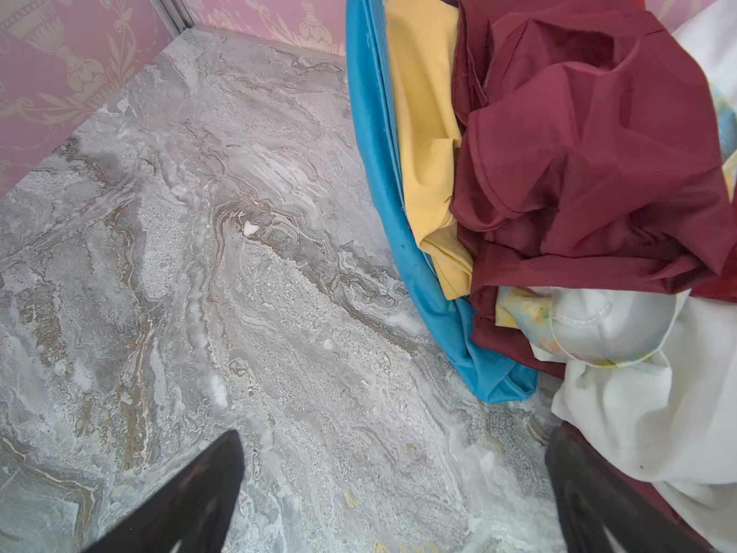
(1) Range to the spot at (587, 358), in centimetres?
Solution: ~20.5 centimetres
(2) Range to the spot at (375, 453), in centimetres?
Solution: ~27.7 centimetres
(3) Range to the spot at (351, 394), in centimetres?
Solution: ~30.0 centimetres
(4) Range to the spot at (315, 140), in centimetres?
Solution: ~44.5 centimetres
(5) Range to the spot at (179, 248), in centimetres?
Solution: ~40.1 centimetres
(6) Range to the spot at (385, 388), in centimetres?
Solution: ~29.7 centimetres
